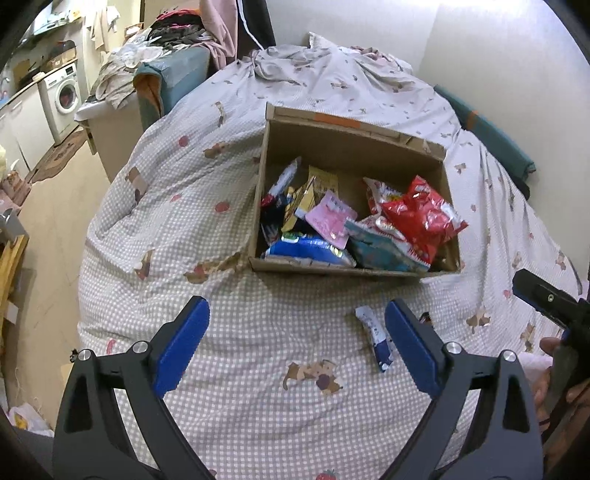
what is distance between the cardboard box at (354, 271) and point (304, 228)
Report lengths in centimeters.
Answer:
8.4
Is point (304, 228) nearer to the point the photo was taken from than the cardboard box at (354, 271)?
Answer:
no
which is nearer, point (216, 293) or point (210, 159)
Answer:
point (216, 293)
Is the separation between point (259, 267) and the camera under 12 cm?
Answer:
no
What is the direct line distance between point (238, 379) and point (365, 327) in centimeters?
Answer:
16.2
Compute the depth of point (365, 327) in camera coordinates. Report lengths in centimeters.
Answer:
25.5
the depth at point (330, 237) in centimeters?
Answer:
26.3
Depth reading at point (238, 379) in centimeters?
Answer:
20.3
